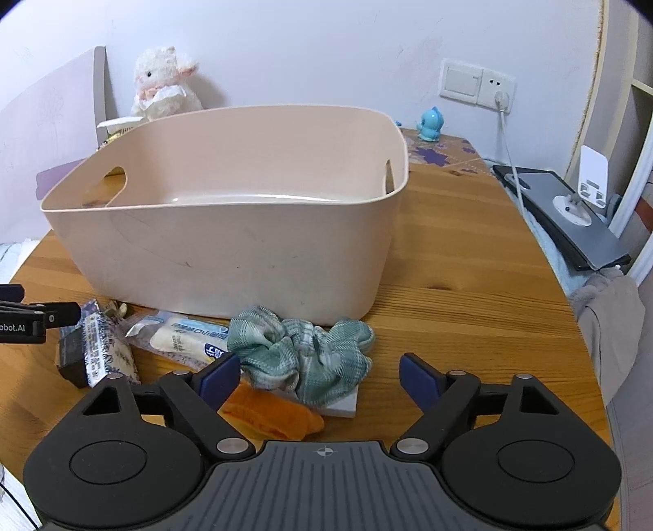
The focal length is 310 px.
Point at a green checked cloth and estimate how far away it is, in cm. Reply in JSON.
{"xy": [302, 355], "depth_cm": 15.8}
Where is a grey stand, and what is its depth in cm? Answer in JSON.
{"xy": [571, 217], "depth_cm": 43.8}
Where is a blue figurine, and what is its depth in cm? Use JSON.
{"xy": [429, 125], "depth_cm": 50.6}
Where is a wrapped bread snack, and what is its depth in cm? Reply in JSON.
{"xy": [184, 339], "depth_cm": 20.1}
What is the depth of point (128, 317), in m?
0.22
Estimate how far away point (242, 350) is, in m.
0.15
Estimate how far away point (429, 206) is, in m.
0.36
